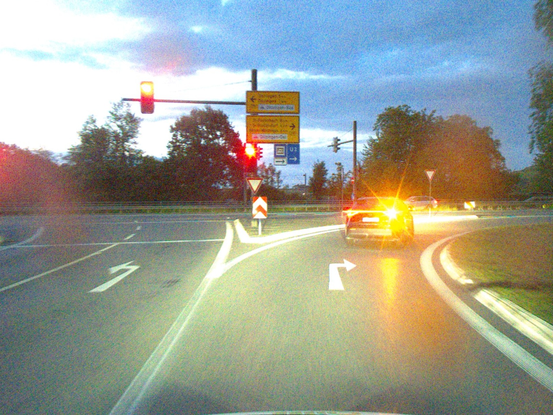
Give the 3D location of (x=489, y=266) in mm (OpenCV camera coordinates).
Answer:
(4731, 1249, 12336)

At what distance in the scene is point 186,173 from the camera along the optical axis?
6223cm

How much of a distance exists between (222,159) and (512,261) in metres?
49.3

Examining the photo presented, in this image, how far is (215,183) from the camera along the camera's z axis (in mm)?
65040

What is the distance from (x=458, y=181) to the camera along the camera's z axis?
75368mm

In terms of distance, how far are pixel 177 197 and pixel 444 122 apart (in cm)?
3848

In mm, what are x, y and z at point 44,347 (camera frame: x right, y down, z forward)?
(-2551, 1465, 6205)

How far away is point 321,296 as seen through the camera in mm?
9114

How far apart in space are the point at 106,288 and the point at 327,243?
10.2 m

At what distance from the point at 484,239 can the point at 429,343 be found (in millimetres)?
14505

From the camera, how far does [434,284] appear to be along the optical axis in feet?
34.8

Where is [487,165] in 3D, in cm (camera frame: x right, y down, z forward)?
(2824, -532, 7417)

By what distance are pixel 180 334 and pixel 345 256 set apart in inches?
363

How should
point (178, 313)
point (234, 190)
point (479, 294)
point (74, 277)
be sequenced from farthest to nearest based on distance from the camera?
point (234, 190), point (74, 277), point (479, 294), point (178, 313)

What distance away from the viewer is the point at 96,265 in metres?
13.9

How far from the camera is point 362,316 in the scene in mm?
7622

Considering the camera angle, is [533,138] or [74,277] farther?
[533,138]

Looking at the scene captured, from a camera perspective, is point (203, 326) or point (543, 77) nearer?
point (203, 326)

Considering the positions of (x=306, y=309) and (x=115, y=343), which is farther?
(x=306, y=309)

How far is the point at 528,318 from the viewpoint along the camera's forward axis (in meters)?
7.12

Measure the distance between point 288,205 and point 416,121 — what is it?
21.5m

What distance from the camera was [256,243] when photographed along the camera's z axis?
62.1ft

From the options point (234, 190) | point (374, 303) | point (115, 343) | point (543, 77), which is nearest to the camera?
point (115, 343)
